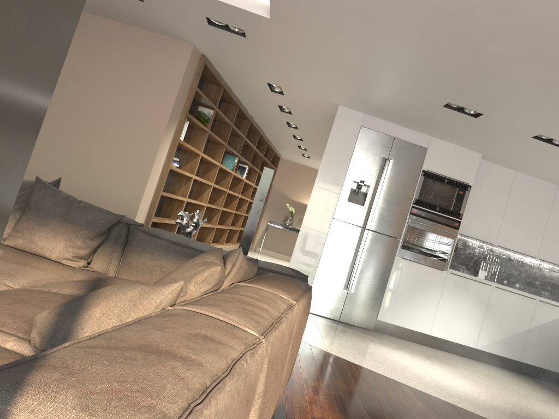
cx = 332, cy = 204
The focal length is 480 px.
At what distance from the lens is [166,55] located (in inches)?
205

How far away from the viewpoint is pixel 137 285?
1.39 m

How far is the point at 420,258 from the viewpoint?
19.4 ft

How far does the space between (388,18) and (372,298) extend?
3495 mm

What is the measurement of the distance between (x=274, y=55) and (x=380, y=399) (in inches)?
130

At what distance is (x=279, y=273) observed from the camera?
267 cm

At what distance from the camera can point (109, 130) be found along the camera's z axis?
5.17 meters

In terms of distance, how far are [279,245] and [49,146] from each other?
24.7ft

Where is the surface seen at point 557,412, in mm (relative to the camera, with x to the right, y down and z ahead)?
(2112, 1952, 4517)

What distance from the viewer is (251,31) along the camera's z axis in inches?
170

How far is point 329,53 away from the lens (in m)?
4.28

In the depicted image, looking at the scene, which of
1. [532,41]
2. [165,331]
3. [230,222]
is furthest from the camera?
[230,222]

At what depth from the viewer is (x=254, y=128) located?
8.84 meters

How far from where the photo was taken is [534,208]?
637cm

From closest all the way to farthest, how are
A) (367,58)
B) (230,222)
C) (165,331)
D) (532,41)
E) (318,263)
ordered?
(165,331) → (532,41) → (367,58) → (318,263) → (230,222)

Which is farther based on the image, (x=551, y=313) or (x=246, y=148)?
(x=246, y=148)

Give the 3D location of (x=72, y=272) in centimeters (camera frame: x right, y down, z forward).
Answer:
(-130, 34, 239)

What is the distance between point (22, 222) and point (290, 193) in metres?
9.97

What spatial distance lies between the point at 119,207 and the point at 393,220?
3.12 metres

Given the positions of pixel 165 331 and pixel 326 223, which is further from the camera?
pixel 326 223

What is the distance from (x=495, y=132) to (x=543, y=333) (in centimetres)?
276

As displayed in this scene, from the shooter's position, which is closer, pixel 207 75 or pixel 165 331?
pixel 165 331

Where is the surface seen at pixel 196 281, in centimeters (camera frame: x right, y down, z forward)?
(-46, 26, 161)
